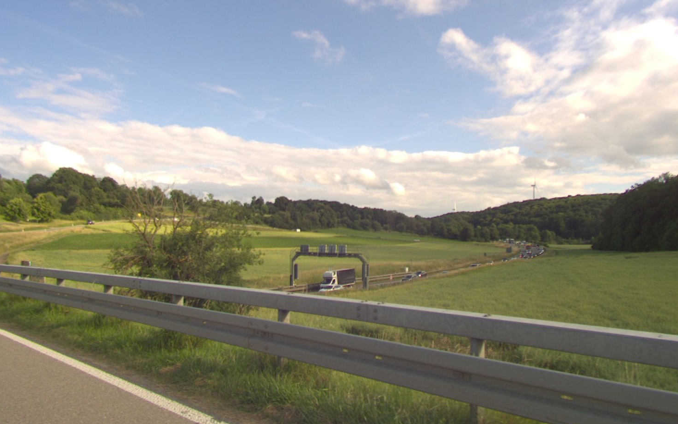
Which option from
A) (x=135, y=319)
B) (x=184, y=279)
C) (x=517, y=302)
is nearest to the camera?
(x=135, y=319)

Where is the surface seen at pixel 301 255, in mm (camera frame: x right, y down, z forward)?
(-6038, 6749, 72517)

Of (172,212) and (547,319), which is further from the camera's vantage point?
(547,319)

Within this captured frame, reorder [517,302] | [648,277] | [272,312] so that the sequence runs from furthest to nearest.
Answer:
1. [648,277]
2. [517,302]
3. [272,312]

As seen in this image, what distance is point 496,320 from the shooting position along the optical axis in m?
38.1

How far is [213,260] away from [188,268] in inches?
46.6

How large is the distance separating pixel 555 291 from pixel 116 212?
2081 inches

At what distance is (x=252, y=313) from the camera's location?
70.7ft

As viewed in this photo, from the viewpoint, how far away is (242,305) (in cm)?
2153

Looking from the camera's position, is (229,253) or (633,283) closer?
(229,253)

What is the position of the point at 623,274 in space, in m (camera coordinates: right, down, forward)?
(43.63, 9.43, 72.11)

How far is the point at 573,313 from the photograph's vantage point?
3977cm

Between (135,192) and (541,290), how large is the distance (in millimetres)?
50970

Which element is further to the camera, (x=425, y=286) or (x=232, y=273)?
(x=425, y=286)

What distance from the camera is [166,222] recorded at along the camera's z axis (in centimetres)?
2299

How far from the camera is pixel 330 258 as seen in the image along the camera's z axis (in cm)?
6855

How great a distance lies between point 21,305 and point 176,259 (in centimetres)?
1345

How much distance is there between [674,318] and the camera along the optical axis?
36.1 meters

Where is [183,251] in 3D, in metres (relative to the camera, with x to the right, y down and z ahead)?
(-7.56, 1.89, 22.10)

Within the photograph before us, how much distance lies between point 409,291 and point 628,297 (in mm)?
24332

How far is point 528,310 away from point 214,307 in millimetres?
32292

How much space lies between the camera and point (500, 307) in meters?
46.1

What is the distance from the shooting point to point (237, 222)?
23.1 metres
